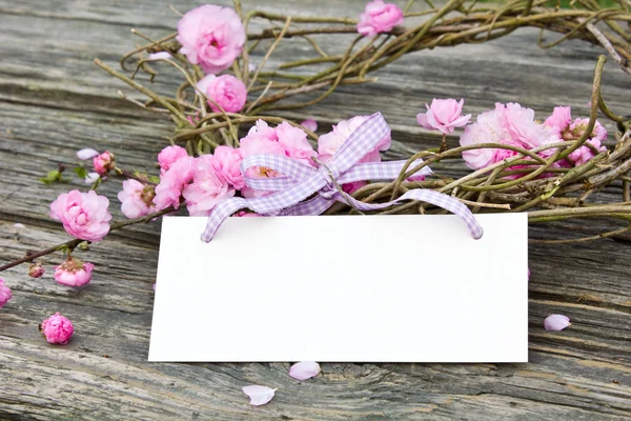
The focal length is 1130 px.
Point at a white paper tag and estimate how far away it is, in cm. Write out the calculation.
Pixel: (342, 289)
Opposite edges: (156, 293), (525, 286)
Size in the image = √((525 − 156)² + (293 − 286)²) = 369 px
Physical size ≈ 13.9 cm
Distance from the camera = focal length × physical size / size in the image = 1130 × 13.9 / 369 = 42.6 cm
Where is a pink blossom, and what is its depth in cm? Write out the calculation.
Pixel: (504, 133)
Opposite edges: (461, 145), (551, 128)
Size in the image = √((551 − 461)² + (145 − 128)²) = 92 px
Physical size ≈ 3.6 cm
Distance from the camera = focal length × physical size / size in the image = 1130 × 3.6 / 92 = 44.2 cm
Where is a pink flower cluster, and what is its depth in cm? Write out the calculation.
Pixel: (226, 166)
Opposite edges: (119, 198), (388, 135)
Size in the image = √((388 − 119)² + (198 − 135)²) = 276 px
Physical size ≈ 10.9 cm
Distance from the camera = focal length × physical size / size in the image = 1130 × 10.9 / 276 = 44.6 cm
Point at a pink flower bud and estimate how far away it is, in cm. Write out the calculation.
Pixel: (224, 93)
Opposite edges: (199, 81), (244, 101)
Size in the image = √((244 − 199)² + (101 − 81)²) = 49 px
Physical size ≈ 2.3 cm
Distance from the camera = focal length × physical size / size in the image = 1130 × 2.3 / 49 = 53.0 cm
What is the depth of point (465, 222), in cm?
42.0
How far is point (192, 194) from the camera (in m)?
0.448
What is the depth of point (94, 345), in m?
0.436
